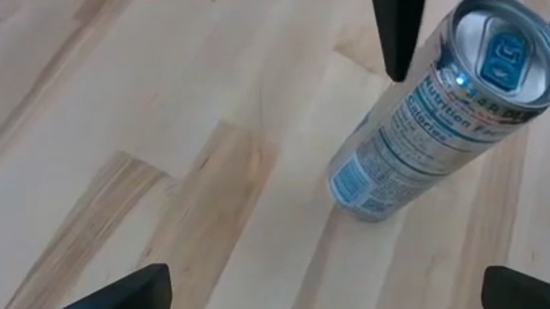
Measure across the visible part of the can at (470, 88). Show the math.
True span ≈ 13.2 cm
Edges: (349, 210), (541, 18)
Span in pixels = √((541 - 349)² + (210 - 18)²) = 272 px
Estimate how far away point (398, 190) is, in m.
0.221
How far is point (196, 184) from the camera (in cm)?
25.6
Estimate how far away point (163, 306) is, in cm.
10.3
